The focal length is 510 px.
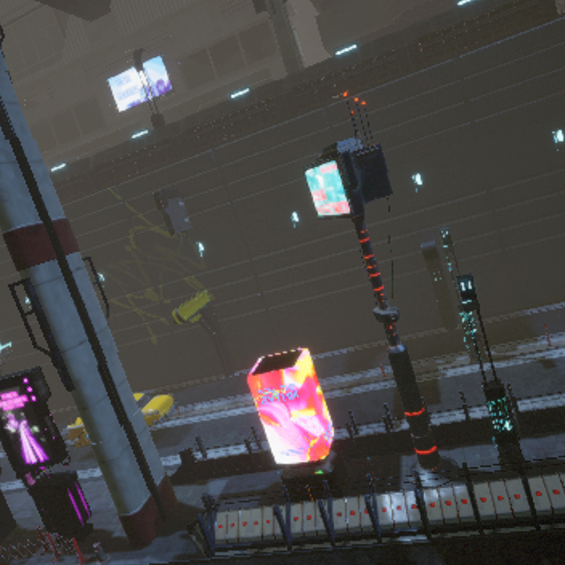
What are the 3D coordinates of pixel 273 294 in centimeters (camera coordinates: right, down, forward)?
(-52, 64, 2740)

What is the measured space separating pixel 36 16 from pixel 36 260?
39100 millimetres

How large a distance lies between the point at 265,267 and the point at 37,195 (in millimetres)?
14171

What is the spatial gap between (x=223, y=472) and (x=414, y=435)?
23.7 feet

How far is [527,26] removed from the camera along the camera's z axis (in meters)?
22.7

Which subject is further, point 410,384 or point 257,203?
point 257,203

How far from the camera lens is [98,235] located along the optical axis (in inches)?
1138

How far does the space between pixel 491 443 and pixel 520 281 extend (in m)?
11.5

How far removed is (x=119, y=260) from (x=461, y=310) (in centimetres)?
1874

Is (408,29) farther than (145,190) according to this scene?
No

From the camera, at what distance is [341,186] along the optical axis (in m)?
12.4

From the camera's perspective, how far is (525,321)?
23.4m

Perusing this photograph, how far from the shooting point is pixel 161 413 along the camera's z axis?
73.8 feet

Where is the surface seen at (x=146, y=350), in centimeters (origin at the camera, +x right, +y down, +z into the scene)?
(-808, 404, 3010)

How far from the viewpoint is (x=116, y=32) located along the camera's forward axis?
4108 centimetres

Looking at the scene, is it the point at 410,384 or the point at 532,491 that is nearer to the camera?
the point at 532,491

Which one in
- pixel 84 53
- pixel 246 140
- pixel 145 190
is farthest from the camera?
pixel 84 53

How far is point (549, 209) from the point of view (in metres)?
23.4

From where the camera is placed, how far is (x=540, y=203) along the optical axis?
2343 centimetres

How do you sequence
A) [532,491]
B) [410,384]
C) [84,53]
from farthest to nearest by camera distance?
[84,53] → [410,384] → [532,491]

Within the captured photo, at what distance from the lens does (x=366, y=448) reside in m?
16.7

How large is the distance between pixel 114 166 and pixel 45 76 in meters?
21.2

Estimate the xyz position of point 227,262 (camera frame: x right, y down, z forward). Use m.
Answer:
(-3.05, -1.09, 27.76)
